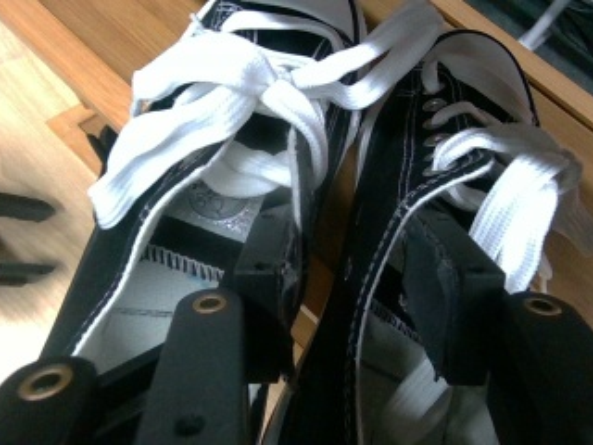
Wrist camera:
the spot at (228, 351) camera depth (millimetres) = 61
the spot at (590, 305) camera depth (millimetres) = 193
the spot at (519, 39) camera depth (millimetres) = 1455
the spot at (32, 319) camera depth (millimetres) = 329
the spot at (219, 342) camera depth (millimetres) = 63
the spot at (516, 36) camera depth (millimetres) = 1465
